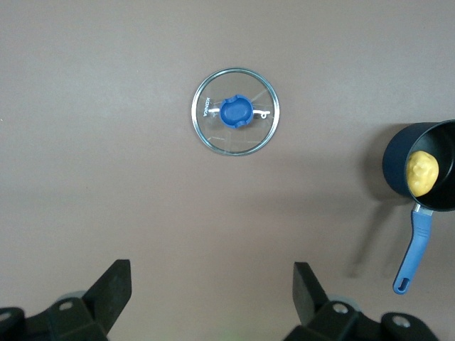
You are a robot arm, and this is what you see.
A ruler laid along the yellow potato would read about 9 centimetres.
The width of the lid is 17 centimetres.
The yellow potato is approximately 6 centimetres in width.
